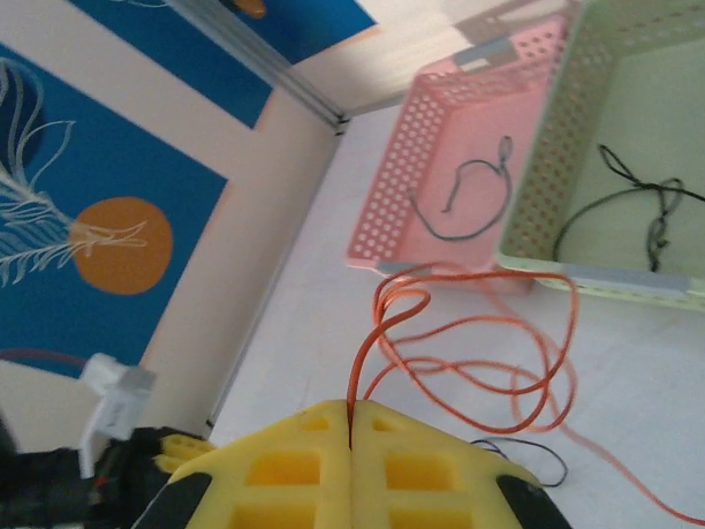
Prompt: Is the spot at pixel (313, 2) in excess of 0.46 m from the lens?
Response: Yes.

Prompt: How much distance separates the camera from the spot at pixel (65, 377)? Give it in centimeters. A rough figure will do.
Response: About 70 cm.

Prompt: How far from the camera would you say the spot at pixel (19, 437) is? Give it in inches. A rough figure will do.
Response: About 26 in.

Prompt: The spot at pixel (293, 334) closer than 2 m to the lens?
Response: Yes.

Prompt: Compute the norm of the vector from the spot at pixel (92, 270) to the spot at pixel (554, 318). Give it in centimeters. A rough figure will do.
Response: About 67 cm.

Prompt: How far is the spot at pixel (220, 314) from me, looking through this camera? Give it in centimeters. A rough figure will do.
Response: About 85 cm.

